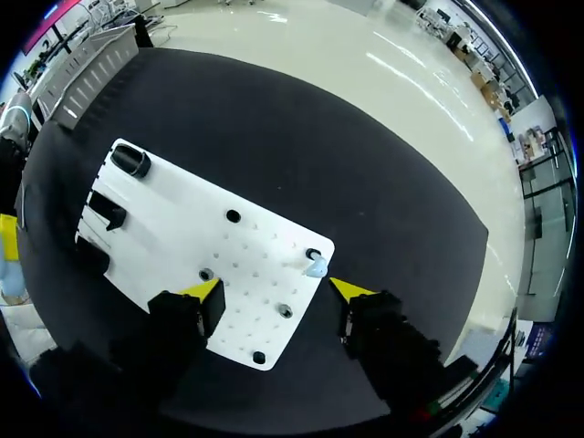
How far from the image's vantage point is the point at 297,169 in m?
0.197

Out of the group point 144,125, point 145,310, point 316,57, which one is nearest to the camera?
point 145,310

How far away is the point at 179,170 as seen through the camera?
0.178 metres

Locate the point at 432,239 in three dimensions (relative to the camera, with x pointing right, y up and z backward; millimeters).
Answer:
(214, -37, -209)

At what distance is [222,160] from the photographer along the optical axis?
7.44 inches

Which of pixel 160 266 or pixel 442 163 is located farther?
pixel 442 163

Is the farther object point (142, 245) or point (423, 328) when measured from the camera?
point (423, 328)

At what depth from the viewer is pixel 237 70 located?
0.213 m

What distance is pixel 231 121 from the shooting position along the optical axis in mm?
198

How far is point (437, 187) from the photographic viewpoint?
0.734 feet

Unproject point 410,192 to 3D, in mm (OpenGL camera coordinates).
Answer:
(170, 28, -213)

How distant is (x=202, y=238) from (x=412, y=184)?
26.4cm

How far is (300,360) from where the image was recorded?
167 mm

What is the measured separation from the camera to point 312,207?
0.193 m

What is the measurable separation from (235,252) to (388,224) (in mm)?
171

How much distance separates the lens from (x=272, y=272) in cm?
17.4

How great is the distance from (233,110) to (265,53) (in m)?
0.139

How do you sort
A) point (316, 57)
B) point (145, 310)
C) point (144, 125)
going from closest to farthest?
point (145, 310) → point (144, 125) → point (316, 57)

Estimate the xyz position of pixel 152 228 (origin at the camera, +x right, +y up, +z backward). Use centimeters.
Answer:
(-13.1, -1.6, -16.5)

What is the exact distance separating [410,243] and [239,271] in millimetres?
204

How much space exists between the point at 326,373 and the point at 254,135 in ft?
0.953

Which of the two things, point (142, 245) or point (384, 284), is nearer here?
point (142, 245)

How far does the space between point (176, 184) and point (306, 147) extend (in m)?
0.143
